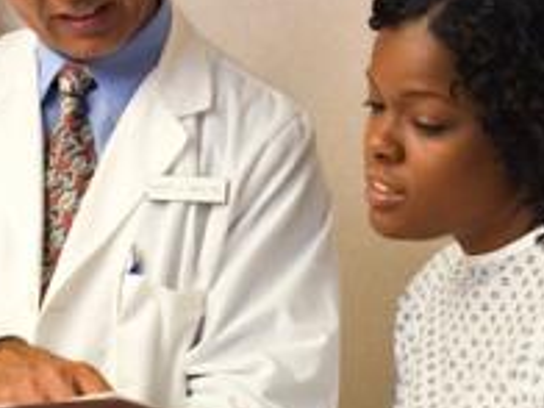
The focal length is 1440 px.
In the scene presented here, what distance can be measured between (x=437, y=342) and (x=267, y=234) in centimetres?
27

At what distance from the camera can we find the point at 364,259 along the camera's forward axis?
225 cm

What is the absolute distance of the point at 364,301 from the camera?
2.24 metres

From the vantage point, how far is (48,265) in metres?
1.55

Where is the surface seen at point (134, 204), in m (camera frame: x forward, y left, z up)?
(1.52, 0.14, 0.00)

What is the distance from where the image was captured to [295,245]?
1566 mm

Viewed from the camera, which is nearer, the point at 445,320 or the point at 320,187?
the point at 445,320

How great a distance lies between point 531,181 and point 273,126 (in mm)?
430

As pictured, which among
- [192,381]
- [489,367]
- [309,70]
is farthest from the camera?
[309,70]

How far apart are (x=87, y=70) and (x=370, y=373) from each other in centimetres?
82

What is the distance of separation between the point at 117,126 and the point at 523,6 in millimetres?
530

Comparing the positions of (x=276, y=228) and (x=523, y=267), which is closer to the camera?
(x=523, y=267)

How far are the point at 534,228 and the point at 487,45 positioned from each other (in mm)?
174

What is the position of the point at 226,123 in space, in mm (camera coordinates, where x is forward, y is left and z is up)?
(1589, 49, 87)

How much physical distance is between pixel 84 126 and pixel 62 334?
0.24 meters

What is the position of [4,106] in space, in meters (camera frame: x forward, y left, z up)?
(1.61, 0.29, 0.10)

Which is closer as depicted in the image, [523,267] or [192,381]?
[523,267]

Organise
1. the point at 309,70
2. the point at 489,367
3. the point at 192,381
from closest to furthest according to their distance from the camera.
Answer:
the point at 489,367
the point at 192,381
the point at 309,70

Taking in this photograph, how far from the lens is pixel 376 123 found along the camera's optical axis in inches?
50.0

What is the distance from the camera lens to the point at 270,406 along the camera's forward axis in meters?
1.42

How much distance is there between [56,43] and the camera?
5.06 ft

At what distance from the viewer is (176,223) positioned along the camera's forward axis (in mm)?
1535

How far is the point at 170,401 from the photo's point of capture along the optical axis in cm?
149
